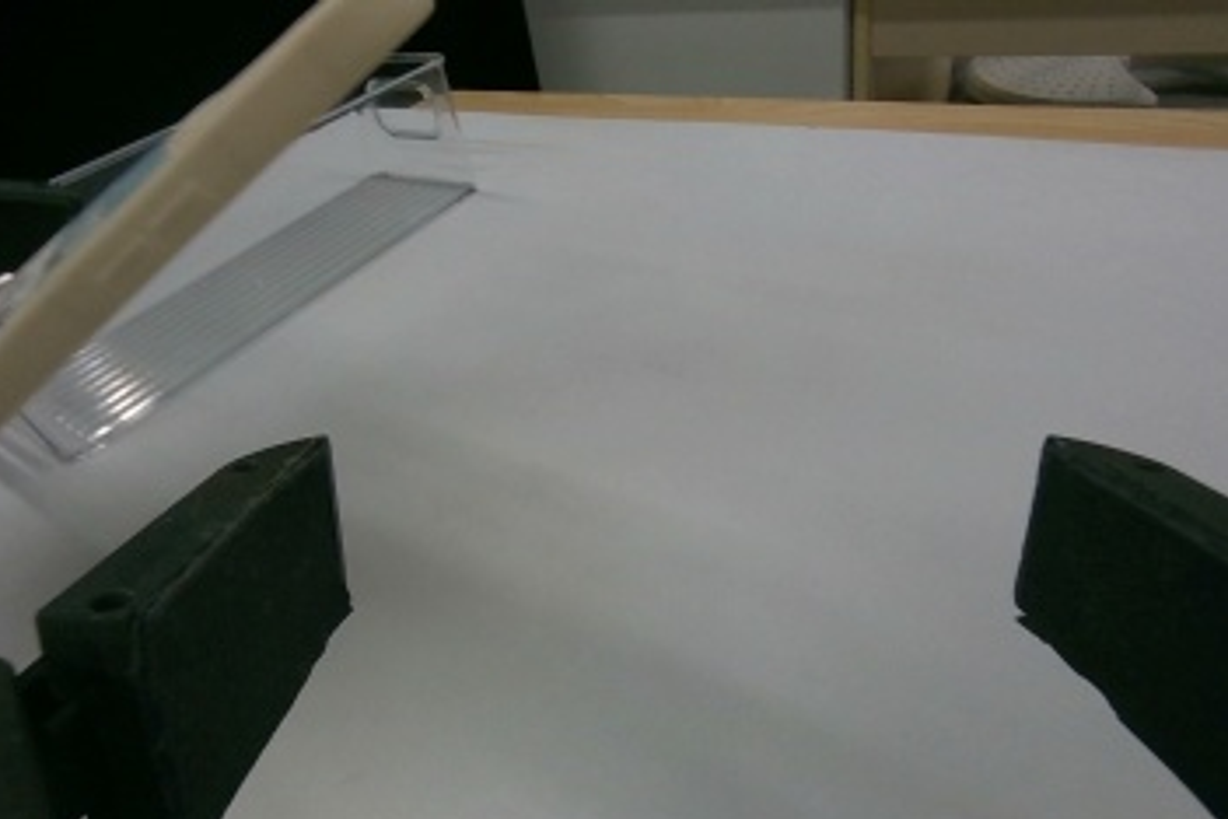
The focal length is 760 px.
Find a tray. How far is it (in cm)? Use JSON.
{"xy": [239, 299], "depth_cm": 37.8}
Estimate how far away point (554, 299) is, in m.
0.330
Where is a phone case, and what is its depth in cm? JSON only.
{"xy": [166, 194], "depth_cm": 13.4}
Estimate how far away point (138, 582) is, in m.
0.063
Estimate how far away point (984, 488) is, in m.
0.208
